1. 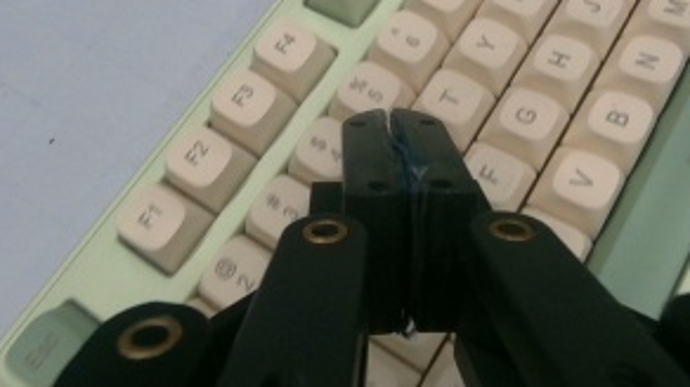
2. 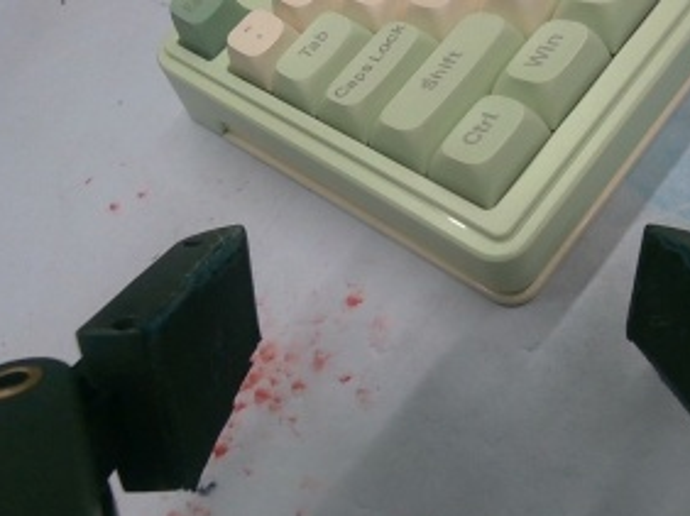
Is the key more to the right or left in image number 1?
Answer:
Left.
